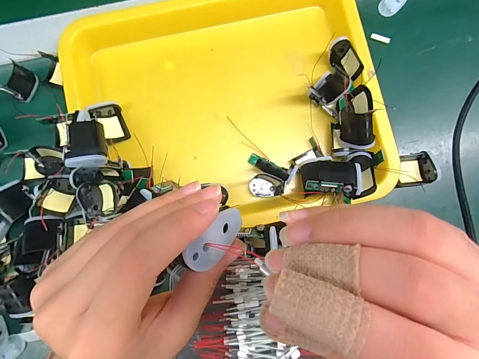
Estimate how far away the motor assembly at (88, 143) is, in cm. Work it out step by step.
Edge pixels: (86, 111), (86, 169)
Physical size ≈ 5.8 cm
Apparent size = 169 − 111 = 58 px
Focal length ≈ 300 px
Depth = focal length × physical size ÷ apparent size = 300 × 5.8 ÷ 58 = 30.0 cm
